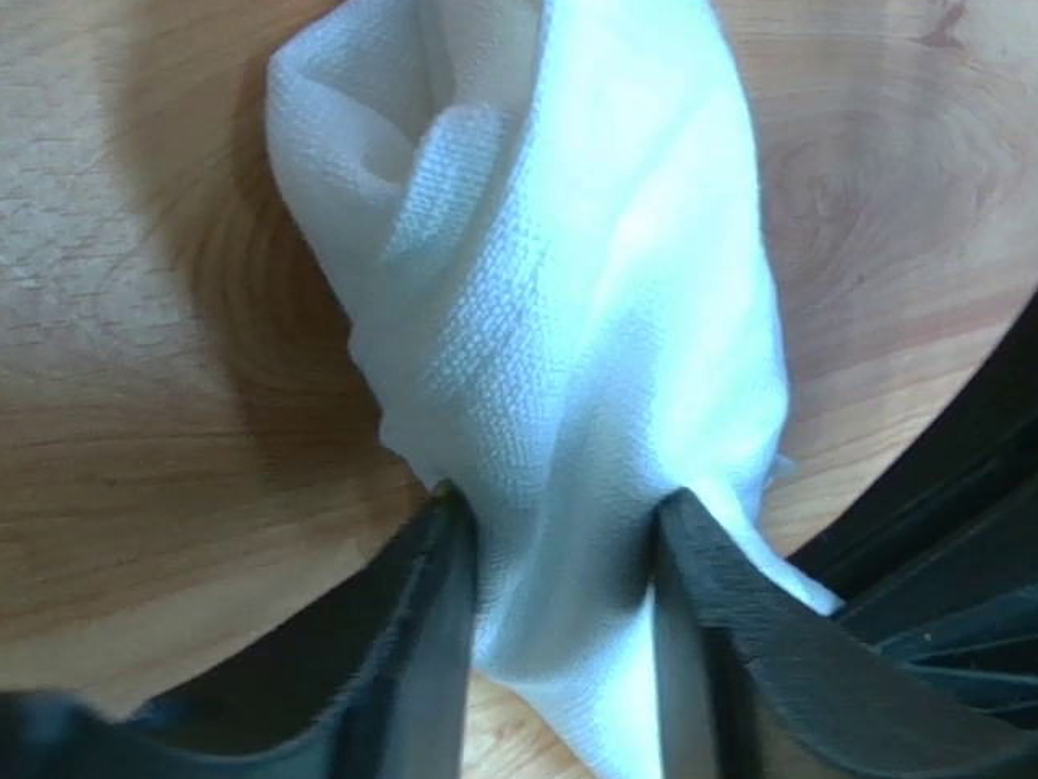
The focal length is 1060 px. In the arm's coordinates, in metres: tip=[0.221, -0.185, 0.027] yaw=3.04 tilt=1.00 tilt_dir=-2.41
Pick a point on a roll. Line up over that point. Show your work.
Roll: pixel (565, 202)
Going straight down, the gripper lands at: (564, 514)
Offset right in the picture ~ -0.013 m
Offset up in the picture ~ 0.044 m
Picture right, in the arm's axes = (cos(yaw), sin(yaw)) = (cos(3.04), sin(3.04)) = (-0.995, 0.101)
Picture up, in the arm's axes = (-sin(yaw), cos(yaw)) = (-0.101, -0.995)
Move = offset right * picture right + offset up * picture up = -0.013 * (-0.995, 0.101) + 0.044 * (-0.101, -0.995) = (0.008, -0.045) m
New position = tip + move = (0.221, -0.185) + (0.008, -0.045) = (0.229, -0.230) m
Length of the move = sqrt(0.008**2 + (-0.045)**2) = 0.046 m
Already lined up (within 0.02 m)? 0.046 >= 0.02, so no
